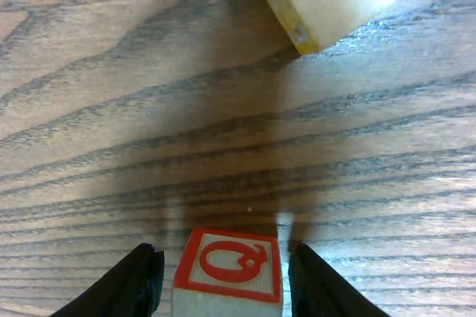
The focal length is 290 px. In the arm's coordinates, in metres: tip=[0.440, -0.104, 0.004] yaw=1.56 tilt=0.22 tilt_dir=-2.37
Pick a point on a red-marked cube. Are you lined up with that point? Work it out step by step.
Red-marked cube: at (226, 266)
Where the gripper would land: (213, 260)
Error right in the picture ≈ 0.006 m
Error up in the picture ≈ 0.008 m (measured in the arm's xy plane; from this camera angle, the point appears below the landing spot)
Picture right, in the arm's axes = (cos(yaw), sin(yaw)) = (cos(1.56), sin(1.56)) = (0.011, 1.000)
Picture up, in the arm's axes = (-sin(yaw), cos(yaw)) = (-1.000, 0.011)
Move = error right * picture right + error up * picture up = 0.006 * (0.011, 1.000) + 0.008 * (-1.000, 0.011) = (-0.008, 0.006) m
Target = tip + move = (0.440, -0.104) + (-0.008, 0.006) = (0.432, -0.098) m
Distance to move = sqrt((-0.008)^2 + 0.006^2) = 0.010 m
Lined up (within 0.02 m)? 0.010 < 0.02, so yes
